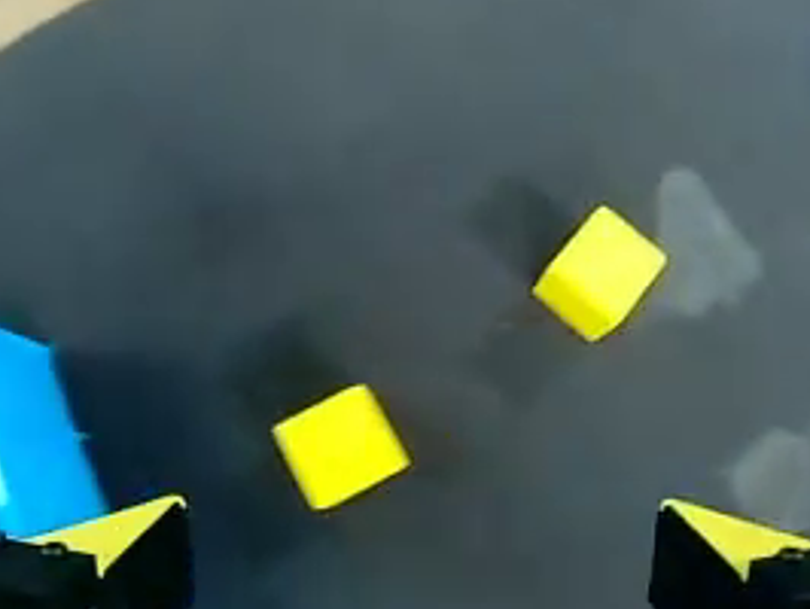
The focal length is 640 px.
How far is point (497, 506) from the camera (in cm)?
21.4
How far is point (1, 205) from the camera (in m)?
0.243
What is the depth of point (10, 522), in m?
0.140
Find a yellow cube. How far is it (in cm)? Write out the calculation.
Pixel: (610, 263)
Opposite edges: (566, 248), (635, 303)
Apparent span = √((635 − 566)² + (303 − 248)²) = 88 px
Physical span ≈ 3.0 cm
Distance from the camera = focal length × physical span / apparent span = 640 × 3.0 / 88 = 21.8 cm
